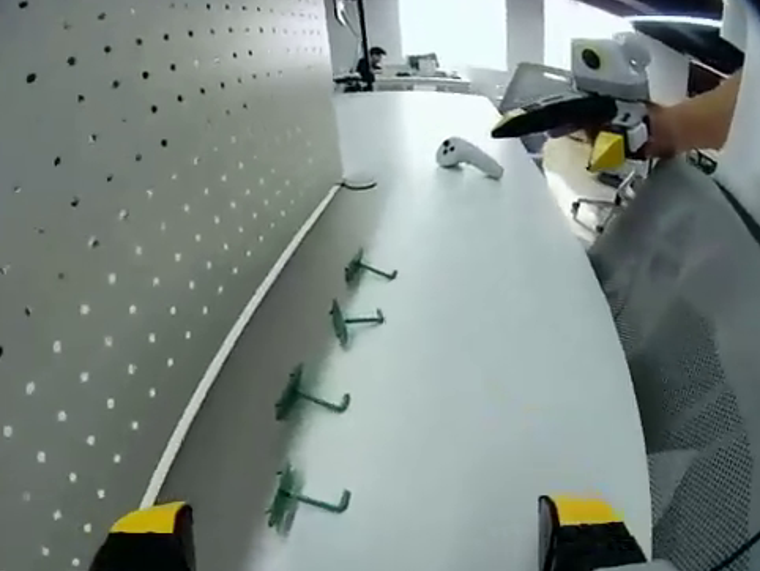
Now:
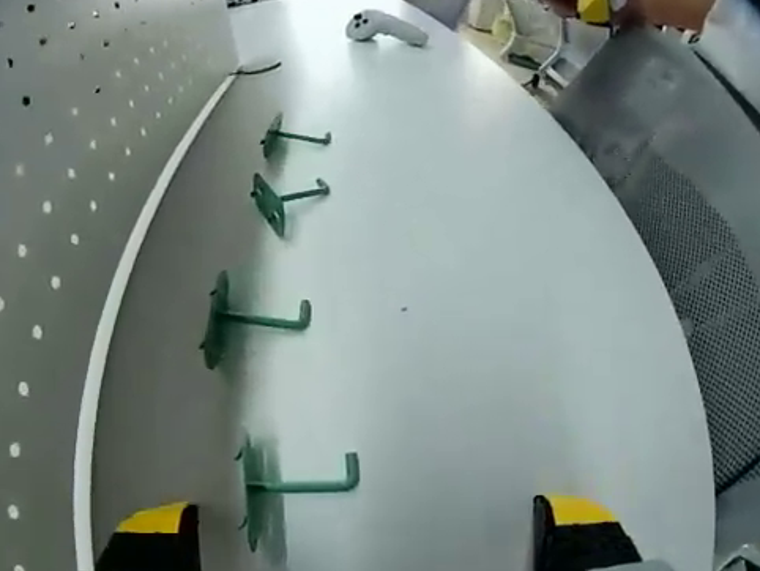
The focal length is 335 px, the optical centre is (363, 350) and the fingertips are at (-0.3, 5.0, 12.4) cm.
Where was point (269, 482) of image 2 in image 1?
[294, 492]
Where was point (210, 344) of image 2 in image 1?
[282, 406]
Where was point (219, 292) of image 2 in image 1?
[295, 376]
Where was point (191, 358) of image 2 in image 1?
[266, 414]
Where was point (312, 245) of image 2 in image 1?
[363, 358]
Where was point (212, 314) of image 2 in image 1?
[288, 388]
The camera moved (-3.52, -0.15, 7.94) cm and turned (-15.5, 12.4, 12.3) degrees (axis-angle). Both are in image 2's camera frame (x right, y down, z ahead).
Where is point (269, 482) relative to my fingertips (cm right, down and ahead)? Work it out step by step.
Same point in image 1: (294, 492)
Lens distortion: too large to triangulate
Depth by eye ≈ 11.9 cm
Right of the camera ≈ -3.6 cm
Down from the camera ≈ 5.1 cm
Offset = (right, down, depth) - fingertips = (-3.6, 5.1, 11.9) - (-0.3, 5.0, 12.4) = (-3.3, 0.1, -0.5) cm
Between the fingers? maybe
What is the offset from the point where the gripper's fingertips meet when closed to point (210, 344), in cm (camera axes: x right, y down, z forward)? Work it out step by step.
Same point in image 1: (282, 406)
Lens distortion: small
With the camera's turn undone = (282, 406) rotated by (15.5, -12.4, -12.3) degrees = (207, 341)
Shift in x = 207 - 210 = -3 px, too small to triangulate
Depth by eye ≈ 13.2 cm
Right of the camera ≈ -6.5 cm
Down from the camera ≈ -0.3 cm
Offset = (right, down, depth) - fingertips = (-6.5, -0.3, 13.2) - (-0.3, 5.0, 12.4) = (-6.2, -5.3, 0.8) cm
Between the fingers? no
